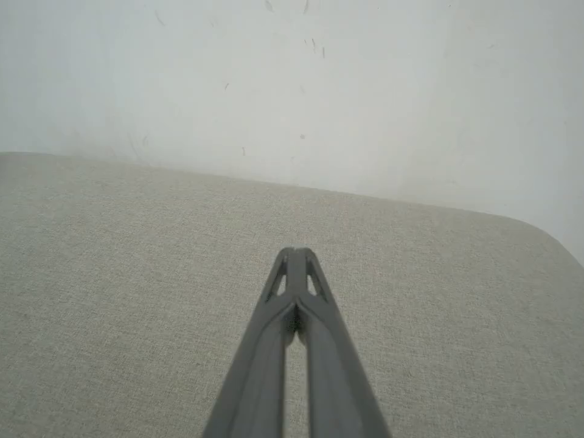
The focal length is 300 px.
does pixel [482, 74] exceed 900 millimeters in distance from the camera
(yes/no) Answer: no
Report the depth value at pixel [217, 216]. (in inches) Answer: The camera is 15.1 inches from pixel [217, 216].
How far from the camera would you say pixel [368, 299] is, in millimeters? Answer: Around 289 millimeters.
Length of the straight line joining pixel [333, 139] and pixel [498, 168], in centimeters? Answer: Just about 32.3 centimeters.
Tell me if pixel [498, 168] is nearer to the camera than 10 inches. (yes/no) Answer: no
